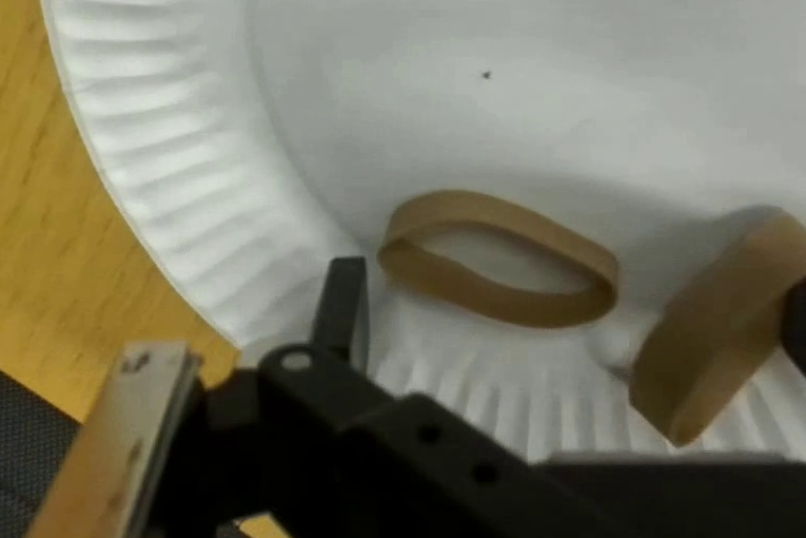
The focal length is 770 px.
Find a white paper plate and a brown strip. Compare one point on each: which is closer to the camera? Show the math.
White paper plate: pixel (637, 25), depth: about 15.1 cm
Brown strip: pixel (436, 212), depth: about 17.8 cm
Depths: 15.1 < 17.8
Closer: white paper plate
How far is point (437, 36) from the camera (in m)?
0.16
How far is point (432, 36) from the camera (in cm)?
16.3
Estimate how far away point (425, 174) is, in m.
0.18
